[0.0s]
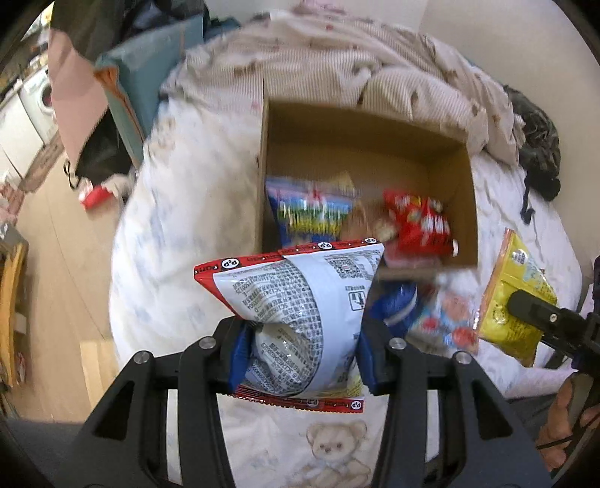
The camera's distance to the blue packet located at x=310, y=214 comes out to twenty-five centimetres.
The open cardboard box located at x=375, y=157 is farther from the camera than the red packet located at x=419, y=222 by five centimetres.
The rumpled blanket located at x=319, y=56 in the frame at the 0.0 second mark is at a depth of forty-five centimetres.
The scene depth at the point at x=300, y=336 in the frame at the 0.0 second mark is eight centimetres.
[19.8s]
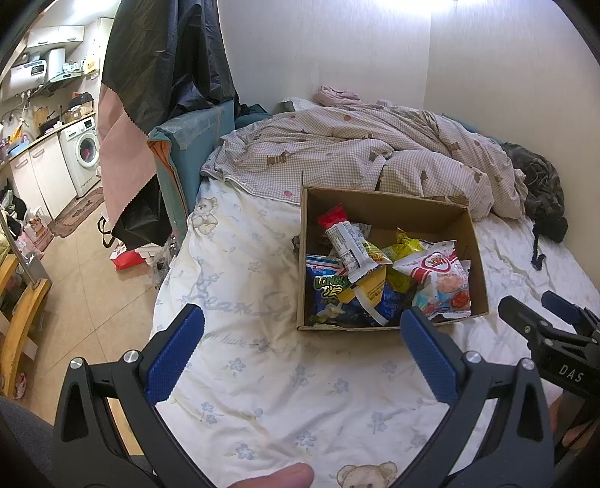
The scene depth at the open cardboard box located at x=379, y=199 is thirty-two centimetres.
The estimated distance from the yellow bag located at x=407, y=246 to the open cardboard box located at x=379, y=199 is eight centimetres.
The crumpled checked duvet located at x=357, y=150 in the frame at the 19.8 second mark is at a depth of fifty-nine centimetres.
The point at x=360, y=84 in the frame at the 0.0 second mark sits forty-two centimetres from the camera.
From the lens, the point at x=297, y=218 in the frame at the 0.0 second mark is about twenty-five centimetres away.
